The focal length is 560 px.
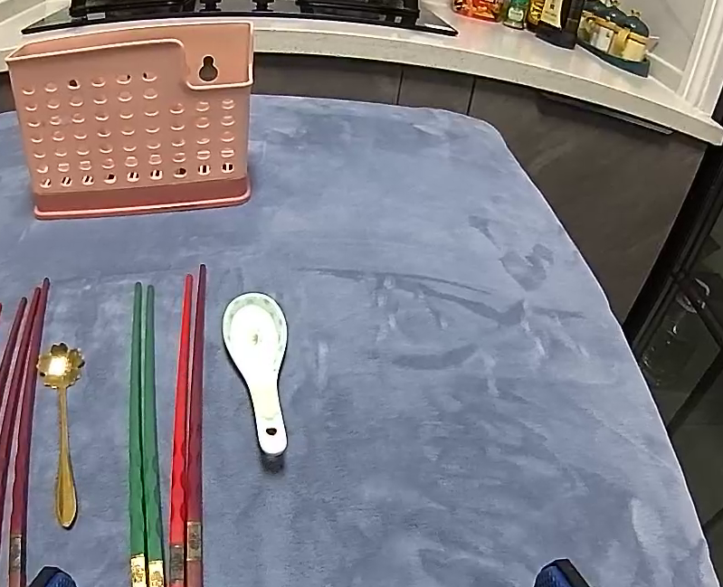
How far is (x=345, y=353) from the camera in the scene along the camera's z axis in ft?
1.116

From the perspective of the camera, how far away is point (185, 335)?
329 millimetres

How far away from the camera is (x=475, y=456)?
293 millimetres

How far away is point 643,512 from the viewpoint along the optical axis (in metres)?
0.278

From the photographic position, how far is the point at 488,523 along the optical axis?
26.1cm

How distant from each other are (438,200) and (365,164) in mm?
86

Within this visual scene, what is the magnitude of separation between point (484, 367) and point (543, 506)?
10.1 centimetres

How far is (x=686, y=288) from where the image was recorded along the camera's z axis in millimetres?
1125

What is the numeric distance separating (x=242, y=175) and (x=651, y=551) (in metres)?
0.399

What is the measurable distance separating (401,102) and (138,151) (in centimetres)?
58.5

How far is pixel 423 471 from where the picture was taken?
28.0 centimetres

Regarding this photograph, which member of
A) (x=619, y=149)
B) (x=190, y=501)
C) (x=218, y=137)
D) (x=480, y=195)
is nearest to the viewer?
(x=190, y=501)

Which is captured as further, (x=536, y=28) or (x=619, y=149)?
(x=536, y=28)

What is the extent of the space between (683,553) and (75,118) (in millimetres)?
501

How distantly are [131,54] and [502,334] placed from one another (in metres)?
0.326

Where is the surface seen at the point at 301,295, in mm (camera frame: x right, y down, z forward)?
(-40, 1, 377)

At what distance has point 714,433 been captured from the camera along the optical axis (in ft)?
3.273

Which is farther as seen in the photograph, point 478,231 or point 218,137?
point 478,231

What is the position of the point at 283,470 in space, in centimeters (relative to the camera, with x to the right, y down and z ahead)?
(-3.9, 8.8, 27.0)

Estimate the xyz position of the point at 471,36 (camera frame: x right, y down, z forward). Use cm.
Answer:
(20.9, -48.6, 95.6)

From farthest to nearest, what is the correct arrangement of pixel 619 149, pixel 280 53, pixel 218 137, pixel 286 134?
pixel 619 149 → pixel 280 53 → pixel 286 134 → pixel 218 137

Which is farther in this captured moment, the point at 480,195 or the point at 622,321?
the point at 622,321

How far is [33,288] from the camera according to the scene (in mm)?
353
